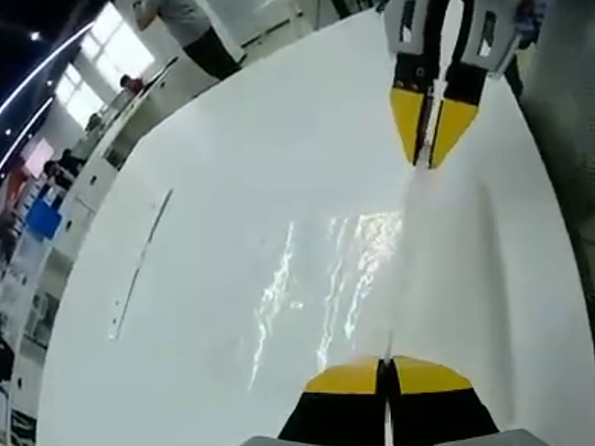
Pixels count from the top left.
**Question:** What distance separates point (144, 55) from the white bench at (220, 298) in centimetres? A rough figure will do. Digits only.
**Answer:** 515

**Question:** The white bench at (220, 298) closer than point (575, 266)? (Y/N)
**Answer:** N.

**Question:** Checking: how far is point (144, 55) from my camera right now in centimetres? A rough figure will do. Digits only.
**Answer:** 411

